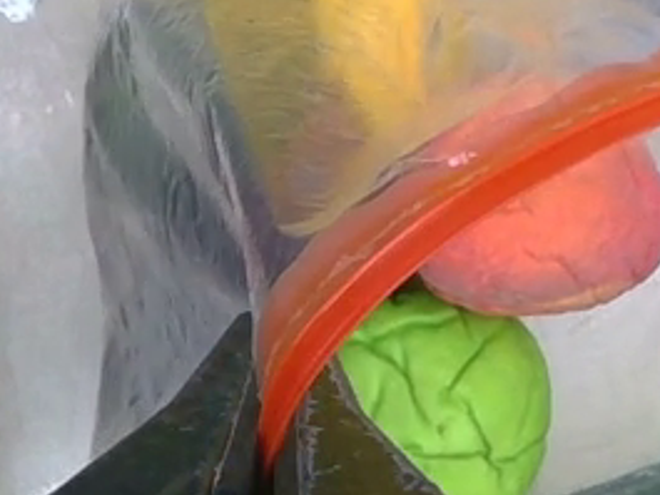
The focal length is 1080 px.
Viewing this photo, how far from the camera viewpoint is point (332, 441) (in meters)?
0.10

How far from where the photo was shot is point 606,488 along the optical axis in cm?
43.2

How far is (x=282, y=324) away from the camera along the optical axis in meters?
0.12

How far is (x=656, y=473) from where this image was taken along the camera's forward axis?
17.04 inches

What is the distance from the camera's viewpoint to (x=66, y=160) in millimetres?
392

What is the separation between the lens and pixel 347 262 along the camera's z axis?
0.12m

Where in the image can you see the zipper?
[564, 115]

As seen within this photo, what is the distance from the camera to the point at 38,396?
40.7cm

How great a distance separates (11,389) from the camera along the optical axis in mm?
406
